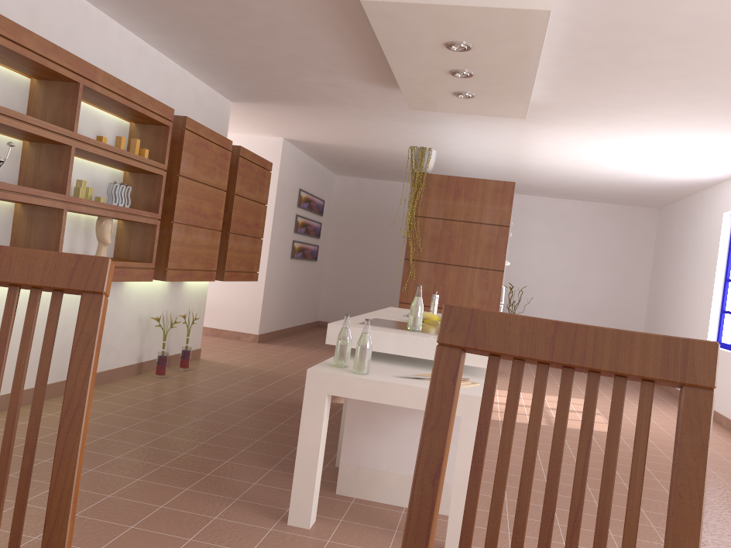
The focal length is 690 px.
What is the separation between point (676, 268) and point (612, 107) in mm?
4627

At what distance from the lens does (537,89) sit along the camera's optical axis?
16.0 ft

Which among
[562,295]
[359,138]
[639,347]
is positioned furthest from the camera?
[562,295]

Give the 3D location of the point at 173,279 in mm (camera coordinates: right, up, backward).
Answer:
(-1414, -42, -5032)

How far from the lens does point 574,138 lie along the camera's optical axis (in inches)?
248

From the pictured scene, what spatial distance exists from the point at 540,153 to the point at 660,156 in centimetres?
117

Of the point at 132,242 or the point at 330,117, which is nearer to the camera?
the point at 132,242

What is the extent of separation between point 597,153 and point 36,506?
233 inches

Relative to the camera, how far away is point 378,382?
2766 millimetres

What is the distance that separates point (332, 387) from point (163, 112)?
264cm

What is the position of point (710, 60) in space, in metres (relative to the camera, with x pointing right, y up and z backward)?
(1.96, 1.21, -3.90)

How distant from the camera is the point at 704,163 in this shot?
6707 millimetres

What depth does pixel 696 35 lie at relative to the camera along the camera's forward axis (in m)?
3.56

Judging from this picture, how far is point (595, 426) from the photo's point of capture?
5.78 meters

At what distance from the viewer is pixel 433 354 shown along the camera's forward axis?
320 cm

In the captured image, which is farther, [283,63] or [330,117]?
[330,117]

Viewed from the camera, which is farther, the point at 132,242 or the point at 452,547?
the point at 132,242

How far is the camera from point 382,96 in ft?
18.5

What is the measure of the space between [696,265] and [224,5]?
6.47m

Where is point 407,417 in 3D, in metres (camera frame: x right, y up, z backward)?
(0.20, -0.67, -3.22)

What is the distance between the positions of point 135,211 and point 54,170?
76 centimetres

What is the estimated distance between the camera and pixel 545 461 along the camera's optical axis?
4405 mm

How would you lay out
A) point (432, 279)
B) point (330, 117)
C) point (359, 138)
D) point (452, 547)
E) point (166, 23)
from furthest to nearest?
point (359, 138) > point (330, 117) > point (432, 279) > point (166, 23) > point (452, 547)
